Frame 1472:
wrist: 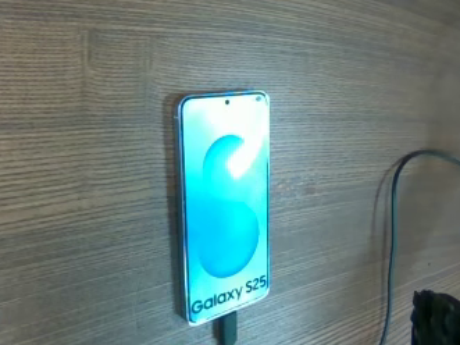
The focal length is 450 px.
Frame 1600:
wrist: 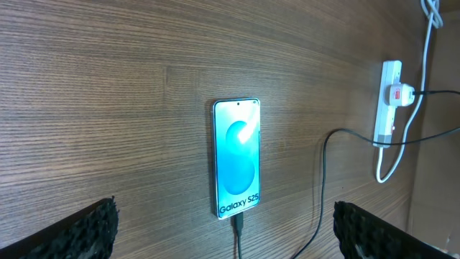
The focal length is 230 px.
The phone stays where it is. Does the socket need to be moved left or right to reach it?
left
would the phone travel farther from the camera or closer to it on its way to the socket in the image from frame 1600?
farther
